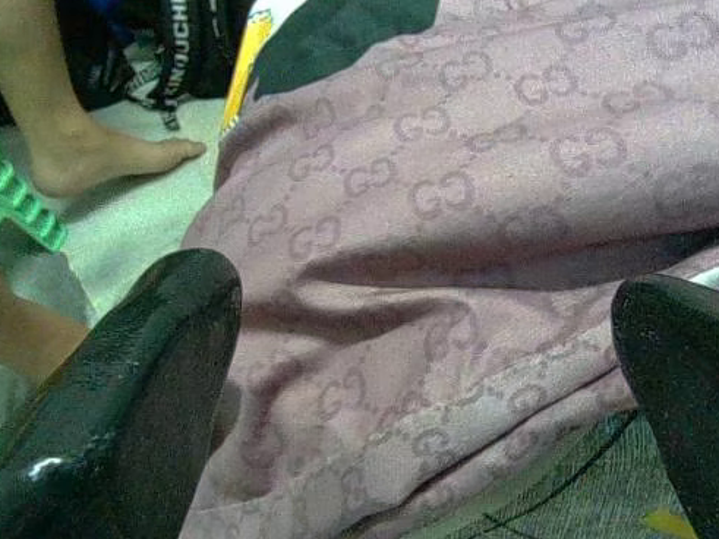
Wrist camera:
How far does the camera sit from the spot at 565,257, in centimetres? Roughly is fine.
15 centimetres
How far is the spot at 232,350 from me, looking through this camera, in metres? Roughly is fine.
0.10 metres
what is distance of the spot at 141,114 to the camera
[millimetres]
1091 millimetres
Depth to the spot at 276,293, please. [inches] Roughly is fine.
6 inches
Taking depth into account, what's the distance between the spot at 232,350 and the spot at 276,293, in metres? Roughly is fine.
0.06 metres
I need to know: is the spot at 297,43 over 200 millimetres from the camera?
Yep
